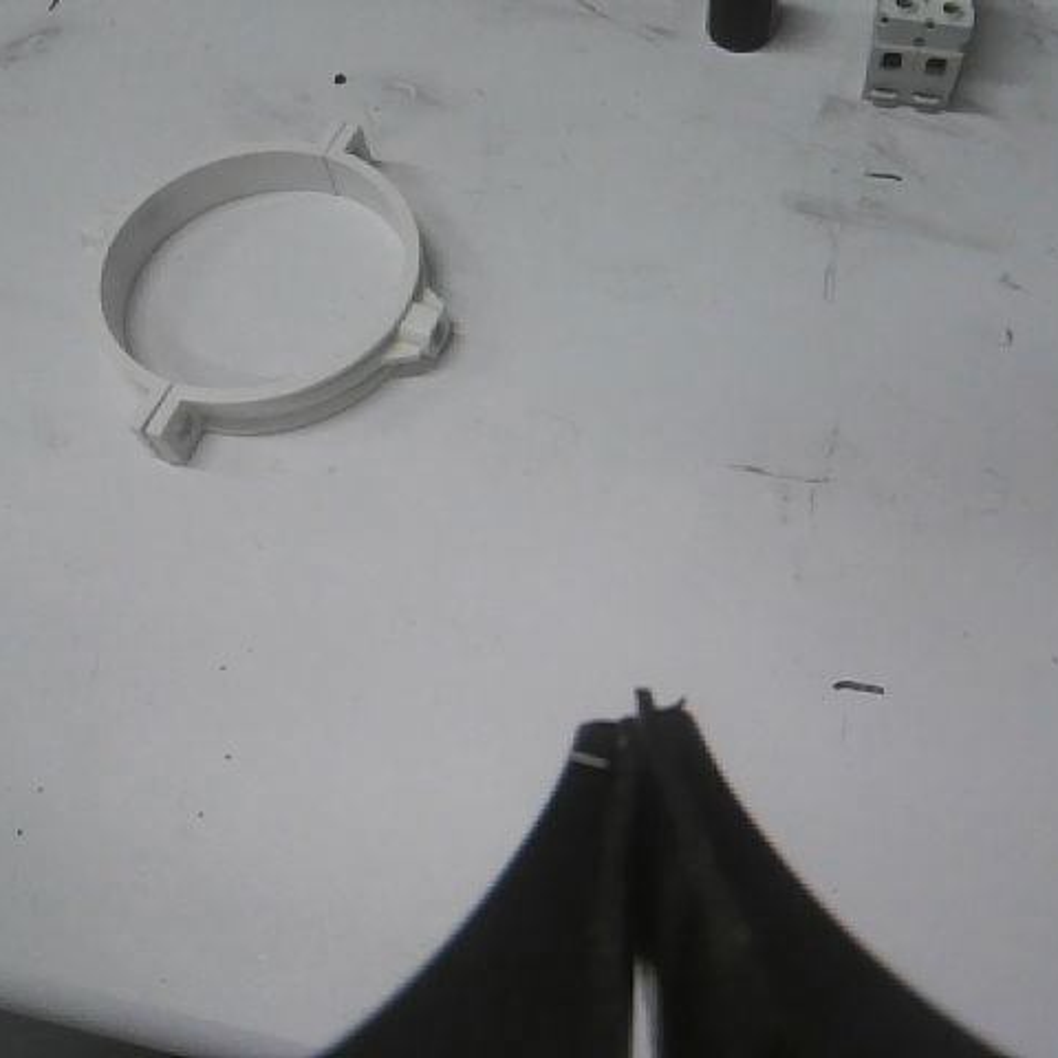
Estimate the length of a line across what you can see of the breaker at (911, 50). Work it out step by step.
True size ≈ 3.5 cm
Edge pixels: (872, 45), (962, 57)
Size in pixels = √((962 - 872)² + (57 - 45)²) = 91 px
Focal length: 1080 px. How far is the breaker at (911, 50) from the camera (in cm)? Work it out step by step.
Depth = focal length · true size / size in pixels = 1080 · 3.5 / 91 = 41.5 cm
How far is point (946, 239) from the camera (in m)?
0.425
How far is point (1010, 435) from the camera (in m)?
0.383
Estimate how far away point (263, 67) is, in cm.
47.6
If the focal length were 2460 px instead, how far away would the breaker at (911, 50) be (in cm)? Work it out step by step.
Depth = focal length · true size / size in pixels = 2460 · 3.5 / 91 = 94.6 cm
